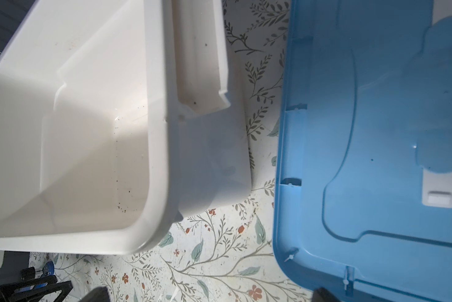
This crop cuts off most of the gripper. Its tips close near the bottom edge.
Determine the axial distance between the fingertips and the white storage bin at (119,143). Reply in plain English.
Counting only the direction the gripper points, the white storage bin at (119,143) is ahead of the jaw tips by 33.0 cm.
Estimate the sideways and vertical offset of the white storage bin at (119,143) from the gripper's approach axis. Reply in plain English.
To line the gripper up with the white storage bin at (119,143) in its own frame, it should move 17.1 cm left and 3.4 cm down.
